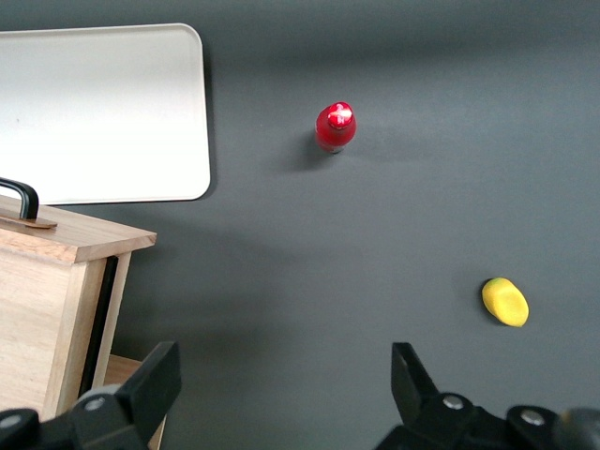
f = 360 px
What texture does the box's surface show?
It shows a light wood grain.
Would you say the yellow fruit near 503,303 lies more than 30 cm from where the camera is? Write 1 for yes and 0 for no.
1
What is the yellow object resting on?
The grey surface
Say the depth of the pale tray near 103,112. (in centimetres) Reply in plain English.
Estimated at 56.6 cm.
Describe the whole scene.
A grey surface holds a white tray, a light wooden box with a black handle, a rounded red object and a small yellow object. Black gripper parts show along the bottom edge.
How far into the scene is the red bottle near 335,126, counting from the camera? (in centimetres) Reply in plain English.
About 41.5 cm.
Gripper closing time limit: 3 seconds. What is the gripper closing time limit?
3 seconds
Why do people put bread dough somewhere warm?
Warmth helps the yeast work so the dough rises faster.
